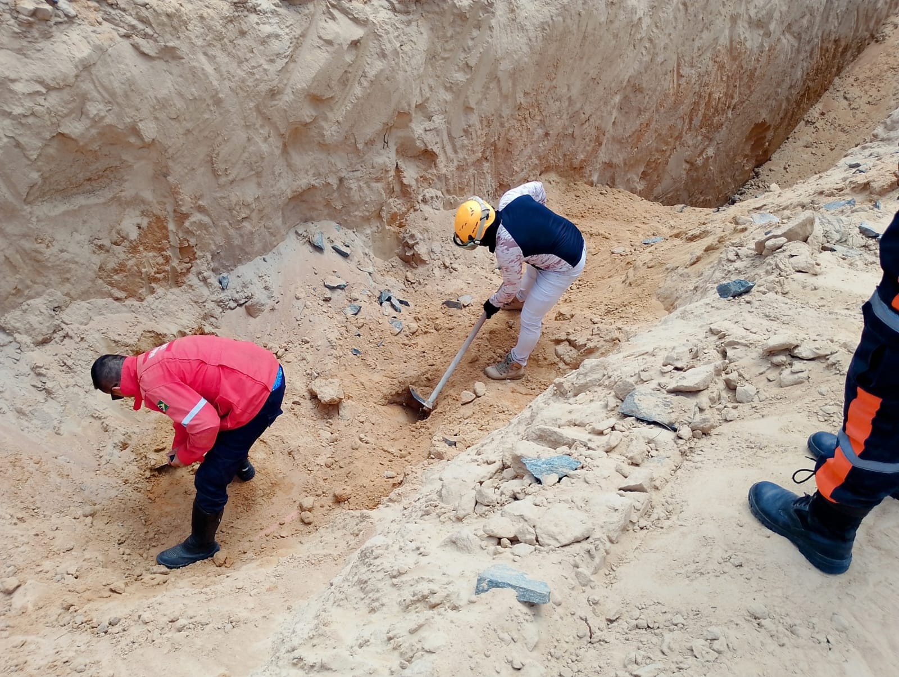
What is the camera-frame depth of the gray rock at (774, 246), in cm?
364.6
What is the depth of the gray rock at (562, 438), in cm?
262.1
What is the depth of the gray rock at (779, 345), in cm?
267.0
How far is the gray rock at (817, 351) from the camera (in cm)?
259.6
